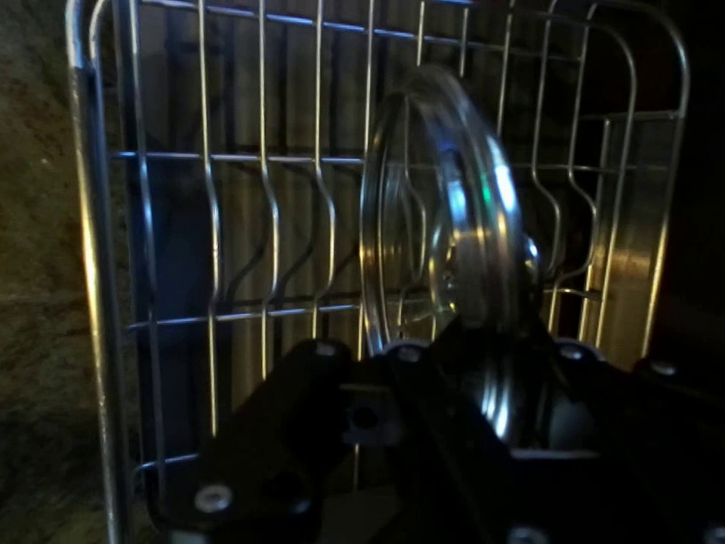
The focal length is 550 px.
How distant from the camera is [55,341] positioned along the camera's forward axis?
0.341 meters

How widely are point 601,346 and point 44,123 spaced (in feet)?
1.260

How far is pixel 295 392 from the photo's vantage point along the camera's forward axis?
0.112 m

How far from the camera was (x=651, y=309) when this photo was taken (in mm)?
348

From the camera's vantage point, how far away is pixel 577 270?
1.303ft

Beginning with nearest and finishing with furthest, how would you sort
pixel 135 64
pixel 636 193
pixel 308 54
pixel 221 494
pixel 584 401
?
pixel 221 494 → pixel 584 401 → pixel 135 64 → pixel 308 54 → pixel 636 193

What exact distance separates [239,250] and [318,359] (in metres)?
0.223

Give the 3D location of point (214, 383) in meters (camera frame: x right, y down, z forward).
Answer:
(-0.089, 0.067, 0.336)

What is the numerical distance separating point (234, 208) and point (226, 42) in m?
0.091

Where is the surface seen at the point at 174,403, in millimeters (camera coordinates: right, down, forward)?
(-111, 78, 333)

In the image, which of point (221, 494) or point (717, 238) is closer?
point (221, 494)

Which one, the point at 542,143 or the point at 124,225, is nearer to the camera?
the point at 124,225

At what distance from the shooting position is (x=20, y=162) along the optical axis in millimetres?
313

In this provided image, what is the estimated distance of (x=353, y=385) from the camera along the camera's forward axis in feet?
0.398

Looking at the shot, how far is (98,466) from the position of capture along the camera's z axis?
1.206 feet

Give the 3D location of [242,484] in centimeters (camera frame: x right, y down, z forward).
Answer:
(-1.9, 3.4, 8.8)

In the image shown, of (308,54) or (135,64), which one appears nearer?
(135,64)

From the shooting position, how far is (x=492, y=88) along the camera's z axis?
1.171 feet

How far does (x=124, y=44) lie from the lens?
11.30 inches

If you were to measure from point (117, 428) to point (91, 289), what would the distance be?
0.062m

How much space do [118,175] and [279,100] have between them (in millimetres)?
97

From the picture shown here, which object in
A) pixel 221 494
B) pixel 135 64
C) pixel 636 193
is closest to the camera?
pixel 221 494
